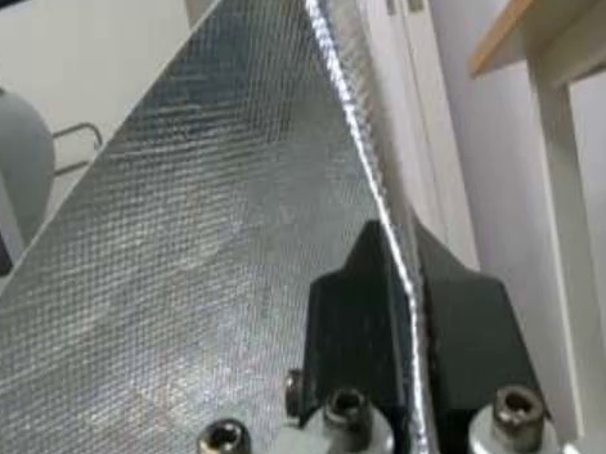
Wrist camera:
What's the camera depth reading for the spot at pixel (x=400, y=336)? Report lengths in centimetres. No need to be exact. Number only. 11
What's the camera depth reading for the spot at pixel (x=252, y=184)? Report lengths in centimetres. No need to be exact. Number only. 16
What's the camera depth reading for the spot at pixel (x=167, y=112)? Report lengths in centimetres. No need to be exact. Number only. 15
